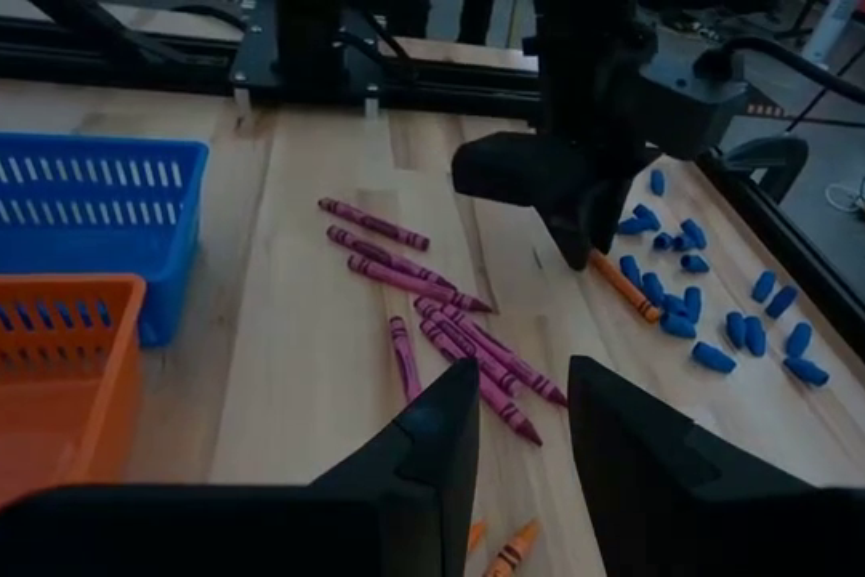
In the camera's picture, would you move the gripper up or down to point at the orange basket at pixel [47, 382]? down
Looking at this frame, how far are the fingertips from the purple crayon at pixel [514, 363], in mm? 176
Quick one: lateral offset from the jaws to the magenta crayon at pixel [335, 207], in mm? 105 left
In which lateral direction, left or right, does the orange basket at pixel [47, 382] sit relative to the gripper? left
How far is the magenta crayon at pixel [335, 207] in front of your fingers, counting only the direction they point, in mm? 258
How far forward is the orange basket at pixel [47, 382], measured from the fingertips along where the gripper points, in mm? 104
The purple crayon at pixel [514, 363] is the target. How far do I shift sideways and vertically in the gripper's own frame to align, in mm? 12 right / 81 down
